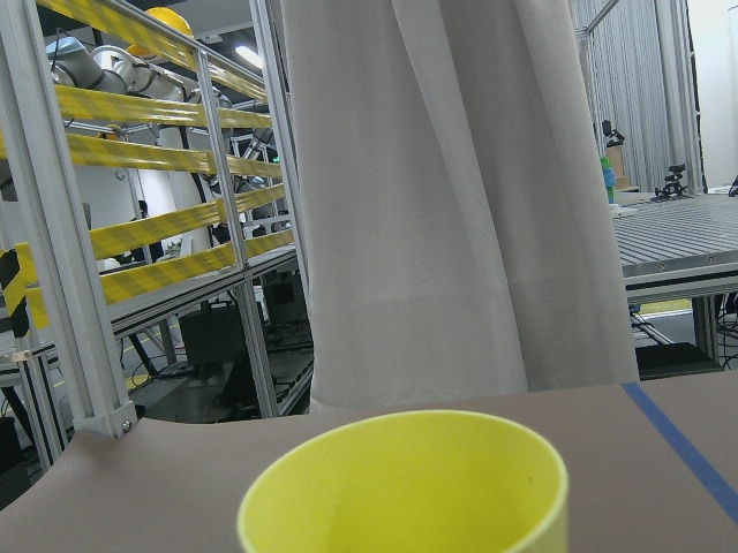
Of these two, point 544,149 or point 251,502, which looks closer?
point 251,502

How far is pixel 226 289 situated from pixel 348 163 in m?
1.386

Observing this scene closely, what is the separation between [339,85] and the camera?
0.651 meters

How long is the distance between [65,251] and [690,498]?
522mm

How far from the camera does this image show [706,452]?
334 millimetres

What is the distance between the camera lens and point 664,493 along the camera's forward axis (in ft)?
0.997

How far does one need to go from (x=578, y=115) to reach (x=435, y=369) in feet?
1.049

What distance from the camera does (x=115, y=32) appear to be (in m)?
1.465

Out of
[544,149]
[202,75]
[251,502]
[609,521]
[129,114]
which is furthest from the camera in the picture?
[202,75]

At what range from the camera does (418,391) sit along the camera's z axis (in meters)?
0.663

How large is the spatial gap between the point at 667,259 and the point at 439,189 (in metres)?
0.491

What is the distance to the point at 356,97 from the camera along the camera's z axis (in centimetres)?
65.3

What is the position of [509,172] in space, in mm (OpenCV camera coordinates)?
(102, -116, 630)

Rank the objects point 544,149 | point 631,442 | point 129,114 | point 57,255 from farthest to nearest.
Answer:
point 129,114, point 544,149, point 57,255, point 631,442

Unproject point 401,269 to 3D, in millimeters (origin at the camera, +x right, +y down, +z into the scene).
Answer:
(-19, -9, 653)

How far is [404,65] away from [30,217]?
16.05 inches

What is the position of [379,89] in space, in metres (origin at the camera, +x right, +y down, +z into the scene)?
(-0.044, -0.216, 0.651)

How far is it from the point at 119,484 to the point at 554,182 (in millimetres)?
492

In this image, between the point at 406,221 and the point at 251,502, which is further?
the point at 406,221

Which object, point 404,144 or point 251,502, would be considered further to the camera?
point 404,144

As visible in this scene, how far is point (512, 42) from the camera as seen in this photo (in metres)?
0.618

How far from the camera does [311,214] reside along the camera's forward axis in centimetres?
65.6

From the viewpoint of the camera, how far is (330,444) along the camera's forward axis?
17.8 cm
